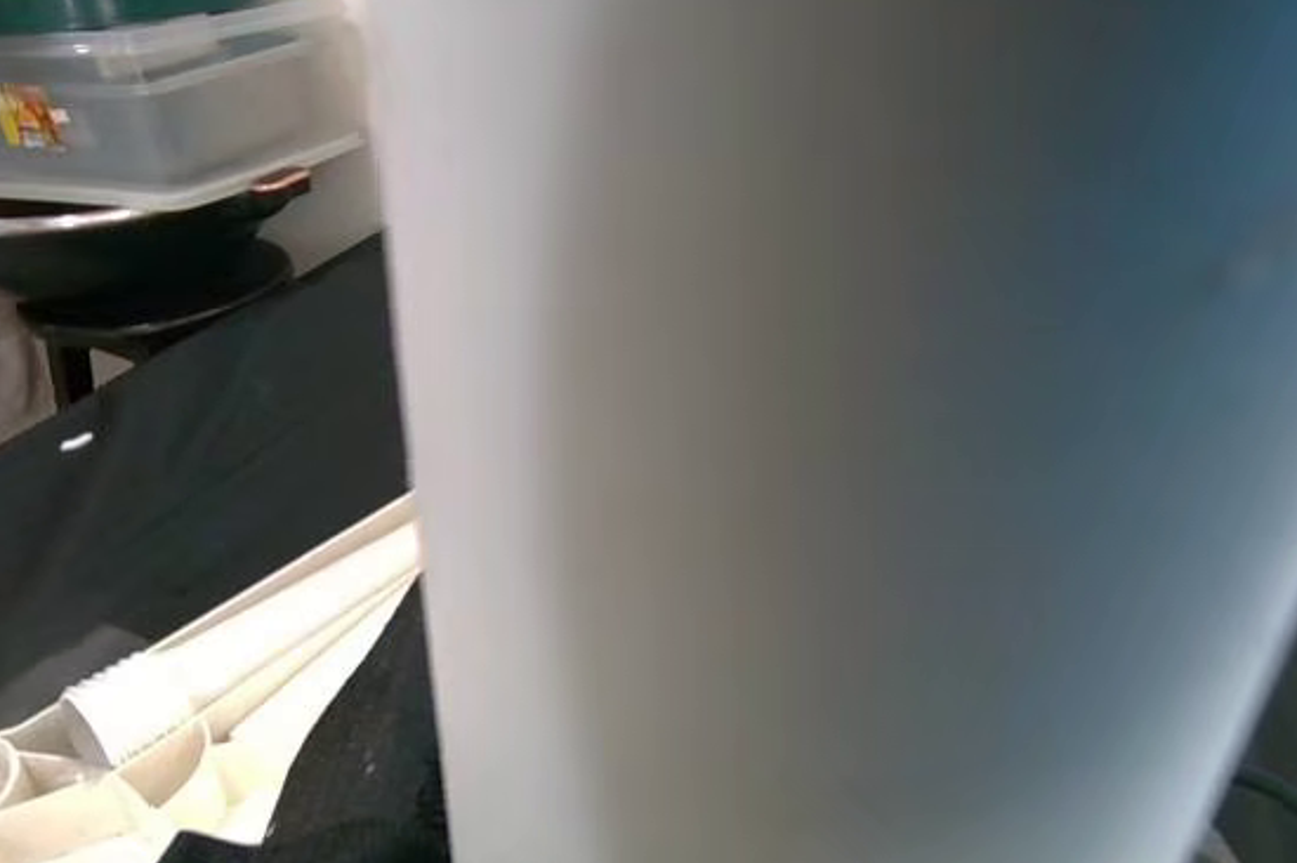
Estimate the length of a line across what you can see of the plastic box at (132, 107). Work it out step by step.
Physical size ~ 10.9 cm
Edges: (124, 28), (143, 206)
Apparent size = sqrt((143 - 124)**2 + (206 - 28)**2) = 179 px
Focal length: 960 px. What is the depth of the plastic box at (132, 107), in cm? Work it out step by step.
Distance from the camera = focal length * physical size / apparent size = 960 * 10.9 / 179 = 58.5 cm
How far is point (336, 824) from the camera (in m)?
0.066
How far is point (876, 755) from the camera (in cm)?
5.9
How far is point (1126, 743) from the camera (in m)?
0.061
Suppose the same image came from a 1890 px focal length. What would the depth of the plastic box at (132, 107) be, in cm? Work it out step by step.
Distance from the camera = focal length * physical size / apparent size = 1890 * 10.9 / 179 = 115.1 cm
